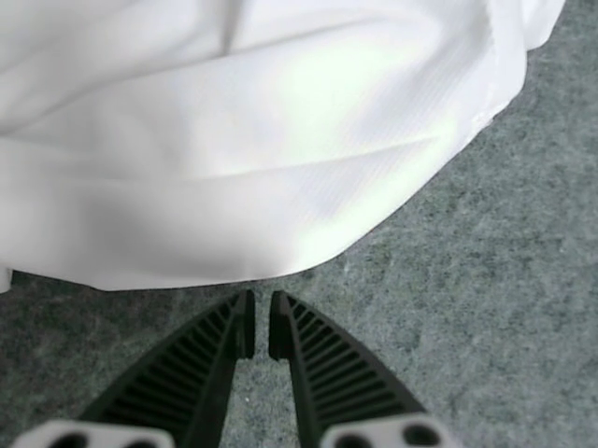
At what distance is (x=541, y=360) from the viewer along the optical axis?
15.3 cm

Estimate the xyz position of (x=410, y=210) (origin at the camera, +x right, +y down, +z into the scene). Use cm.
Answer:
(4.5, -0.3, 16.2)

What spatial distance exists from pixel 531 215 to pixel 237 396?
0.421ft

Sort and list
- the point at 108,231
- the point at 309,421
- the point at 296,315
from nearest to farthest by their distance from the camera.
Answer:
the point at 309,421
the point at 296,315
the point at 108,231

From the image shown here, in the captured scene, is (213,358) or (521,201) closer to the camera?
(213,358)

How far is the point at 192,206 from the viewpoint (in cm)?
13.9

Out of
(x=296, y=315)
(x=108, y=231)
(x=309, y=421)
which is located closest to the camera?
(x=309, y=421)

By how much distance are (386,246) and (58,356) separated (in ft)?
0.431

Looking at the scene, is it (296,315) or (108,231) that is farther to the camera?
(108,231)

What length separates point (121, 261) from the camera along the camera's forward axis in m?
0.144

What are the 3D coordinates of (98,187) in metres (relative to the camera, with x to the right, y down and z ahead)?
(-0.064, -0.011, 0.141)

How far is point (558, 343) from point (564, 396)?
19 mm

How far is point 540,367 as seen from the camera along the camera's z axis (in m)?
0.152

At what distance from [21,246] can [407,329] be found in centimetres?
13.8

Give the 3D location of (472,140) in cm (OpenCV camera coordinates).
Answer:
(6.9, -3.0, 16.4)

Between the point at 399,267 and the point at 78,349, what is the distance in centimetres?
12.5

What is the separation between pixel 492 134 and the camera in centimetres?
16.4

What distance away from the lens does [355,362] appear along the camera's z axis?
95 millimetres

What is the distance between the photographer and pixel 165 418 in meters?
0.082

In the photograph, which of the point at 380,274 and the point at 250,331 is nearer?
the point at 250,331

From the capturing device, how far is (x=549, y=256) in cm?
15.7

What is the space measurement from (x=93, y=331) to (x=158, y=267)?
0.045 meters

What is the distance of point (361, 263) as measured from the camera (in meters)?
0.160
